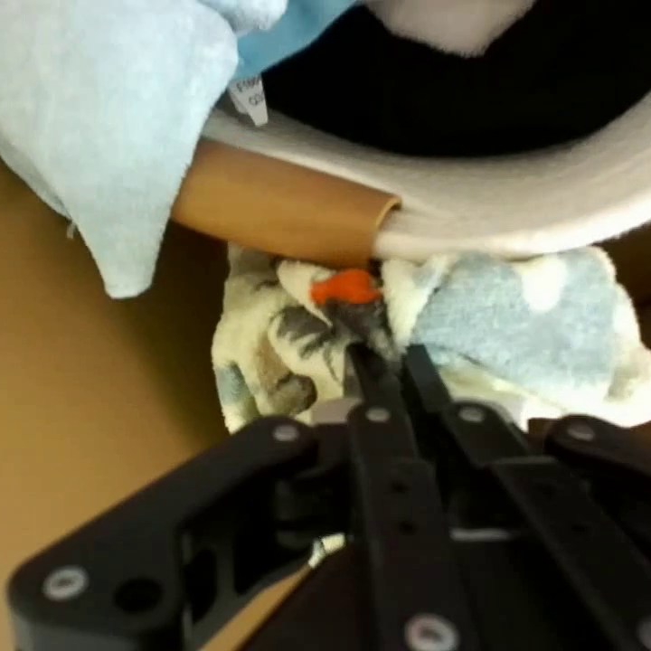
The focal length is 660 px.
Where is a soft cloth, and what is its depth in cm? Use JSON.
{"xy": [523, 324], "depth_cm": 16.4}
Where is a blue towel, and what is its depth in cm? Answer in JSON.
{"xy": [84, 80], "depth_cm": 20.7}
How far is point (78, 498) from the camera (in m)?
0.290
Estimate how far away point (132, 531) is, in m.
0.095
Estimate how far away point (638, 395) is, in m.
0.161
